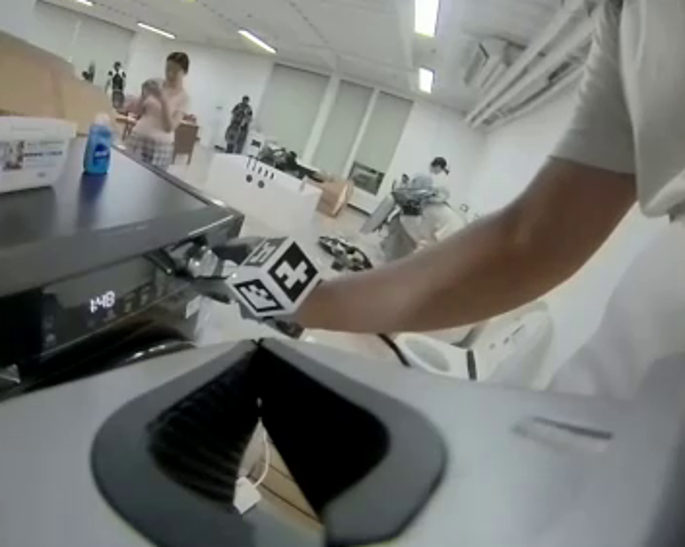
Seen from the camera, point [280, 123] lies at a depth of 437 cm.
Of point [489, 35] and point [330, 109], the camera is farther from point [330, 109].
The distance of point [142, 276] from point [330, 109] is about 488 cm.
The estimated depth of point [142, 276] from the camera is 31 cm.
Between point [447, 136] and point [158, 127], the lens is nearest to point [158, 127].
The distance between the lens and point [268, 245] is 34 cm.
